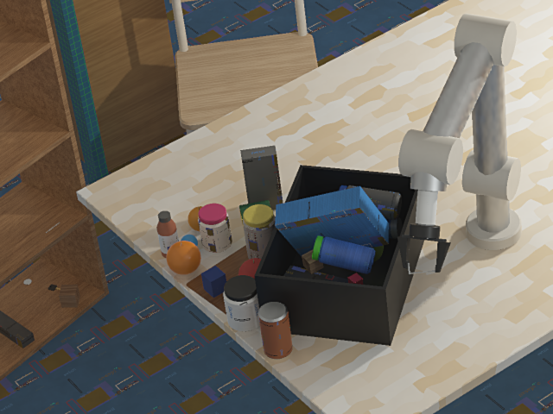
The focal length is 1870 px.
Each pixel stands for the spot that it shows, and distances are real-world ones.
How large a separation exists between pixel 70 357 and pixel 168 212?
124.2cm

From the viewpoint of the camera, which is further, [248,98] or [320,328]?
[248,98]

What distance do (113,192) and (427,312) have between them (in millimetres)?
925

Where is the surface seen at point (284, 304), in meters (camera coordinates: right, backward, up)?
(0.018, -4.192, -0.220)

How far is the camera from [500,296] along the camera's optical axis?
4274 millimetres

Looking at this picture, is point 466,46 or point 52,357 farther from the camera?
point 52,357

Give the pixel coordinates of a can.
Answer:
(275, 330)

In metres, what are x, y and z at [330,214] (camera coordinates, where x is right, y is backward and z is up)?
(0.121, -4.192, -0.016)

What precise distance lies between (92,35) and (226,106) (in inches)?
21.57

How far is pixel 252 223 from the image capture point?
14.313 feet

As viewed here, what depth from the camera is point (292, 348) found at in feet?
13.786

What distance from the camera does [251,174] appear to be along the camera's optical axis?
452.1 cm

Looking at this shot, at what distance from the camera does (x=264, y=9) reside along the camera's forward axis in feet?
22.585

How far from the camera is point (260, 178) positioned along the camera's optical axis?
4.532 m

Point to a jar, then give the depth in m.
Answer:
(214,228), 4.438 m

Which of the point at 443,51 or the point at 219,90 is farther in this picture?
the point at 219,90

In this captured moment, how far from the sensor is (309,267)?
4.251 meters

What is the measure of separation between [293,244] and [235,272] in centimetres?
19.7

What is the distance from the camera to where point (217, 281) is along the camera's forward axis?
435.1 cm
